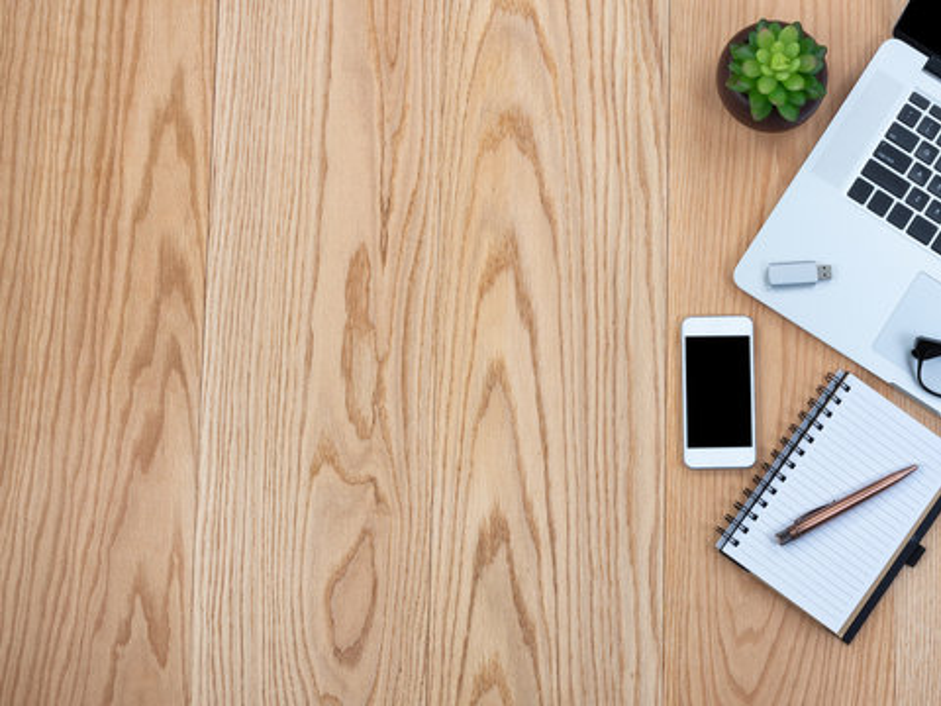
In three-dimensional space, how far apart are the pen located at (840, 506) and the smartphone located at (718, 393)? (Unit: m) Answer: Approximately 0.141 meters
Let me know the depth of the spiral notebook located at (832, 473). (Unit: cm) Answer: Approximately 136.9 centimeters
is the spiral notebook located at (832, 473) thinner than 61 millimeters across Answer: No
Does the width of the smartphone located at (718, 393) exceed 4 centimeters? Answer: Yes
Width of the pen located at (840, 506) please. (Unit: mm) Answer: Approximately 11 millimeters
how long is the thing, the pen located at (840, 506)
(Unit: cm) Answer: Approximately 13.1 centimeters
